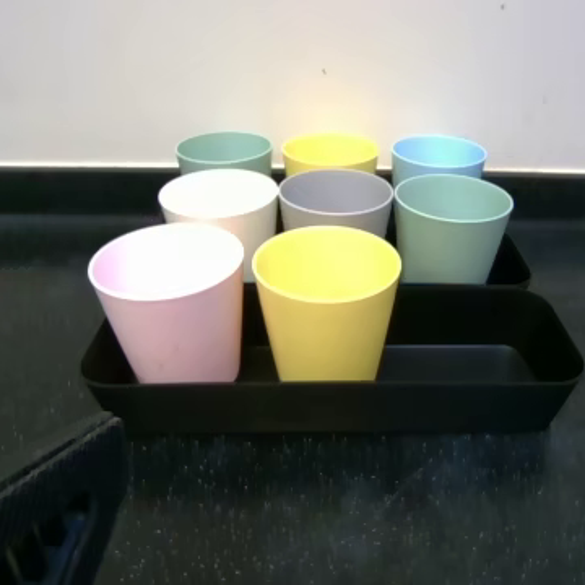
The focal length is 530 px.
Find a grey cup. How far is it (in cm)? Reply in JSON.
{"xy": [333, 195], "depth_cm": 37.6}
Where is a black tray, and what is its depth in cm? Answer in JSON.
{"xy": [481, 368], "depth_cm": 32.8}
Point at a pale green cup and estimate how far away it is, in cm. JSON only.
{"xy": [442, 200], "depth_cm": 36.6}
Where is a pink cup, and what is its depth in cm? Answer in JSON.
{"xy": [163, 273], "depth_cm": 29.3}
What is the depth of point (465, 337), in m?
0.34
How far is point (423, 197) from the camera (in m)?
0.36
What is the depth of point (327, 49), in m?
0.42
